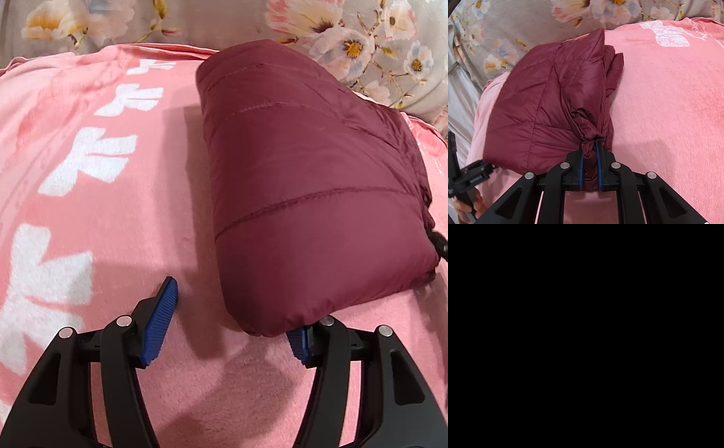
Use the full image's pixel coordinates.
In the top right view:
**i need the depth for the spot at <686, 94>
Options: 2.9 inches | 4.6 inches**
4.6 inches

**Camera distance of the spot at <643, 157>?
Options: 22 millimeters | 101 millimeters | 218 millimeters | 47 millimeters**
101 millimeters

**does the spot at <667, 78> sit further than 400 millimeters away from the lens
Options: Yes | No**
No

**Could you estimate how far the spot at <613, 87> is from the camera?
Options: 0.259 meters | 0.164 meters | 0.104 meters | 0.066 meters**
0.164 meters

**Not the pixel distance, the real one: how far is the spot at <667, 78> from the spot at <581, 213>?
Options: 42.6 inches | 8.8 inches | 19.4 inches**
8.8 inches

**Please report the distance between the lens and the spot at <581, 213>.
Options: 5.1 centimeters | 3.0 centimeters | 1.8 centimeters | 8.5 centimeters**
8.5 centimeters

